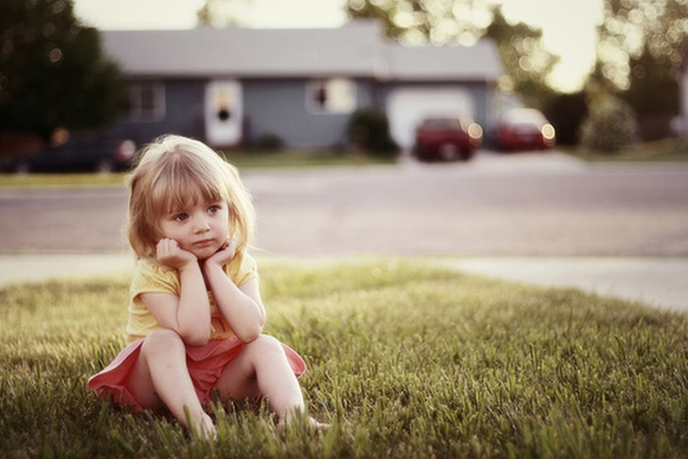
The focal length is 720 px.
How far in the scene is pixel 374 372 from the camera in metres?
3.13

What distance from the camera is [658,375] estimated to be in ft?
9.50

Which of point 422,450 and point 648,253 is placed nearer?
point 422,450

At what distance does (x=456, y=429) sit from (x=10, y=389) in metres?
1.82

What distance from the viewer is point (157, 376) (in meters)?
2.53

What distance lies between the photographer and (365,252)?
25.0 ft

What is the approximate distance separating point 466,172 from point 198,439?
17069 millimetres

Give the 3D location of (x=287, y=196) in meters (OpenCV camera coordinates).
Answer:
(-1.06, -0.62, 13.40)

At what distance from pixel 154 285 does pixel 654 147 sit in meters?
34.2

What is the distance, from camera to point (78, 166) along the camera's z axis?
66.9ft

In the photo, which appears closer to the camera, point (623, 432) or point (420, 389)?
point (623, 432)

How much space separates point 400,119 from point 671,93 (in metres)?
25.2

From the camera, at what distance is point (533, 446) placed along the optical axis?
2.21 m

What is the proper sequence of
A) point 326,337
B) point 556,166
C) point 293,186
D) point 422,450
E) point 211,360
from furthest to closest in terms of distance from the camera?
point 556,166 → point 293,186 → point 326,337 → point 211,360 → point 422,450

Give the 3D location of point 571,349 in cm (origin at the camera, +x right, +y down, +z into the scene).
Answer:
(107, 56, 336)

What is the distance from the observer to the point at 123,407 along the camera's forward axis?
2.75 m

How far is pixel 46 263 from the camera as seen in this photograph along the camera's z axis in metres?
6.80

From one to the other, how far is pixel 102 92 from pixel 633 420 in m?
23.5

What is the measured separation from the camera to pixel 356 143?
26984mm

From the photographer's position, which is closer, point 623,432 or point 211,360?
point 623,432

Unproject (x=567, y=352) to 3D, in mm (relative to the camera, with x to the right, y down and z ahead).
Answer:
(1039, 571, 3334)

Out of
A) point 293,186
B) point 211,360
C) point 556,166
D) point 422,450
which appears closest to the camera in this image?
point 422,450

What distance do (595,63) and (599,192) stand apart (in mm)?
47315
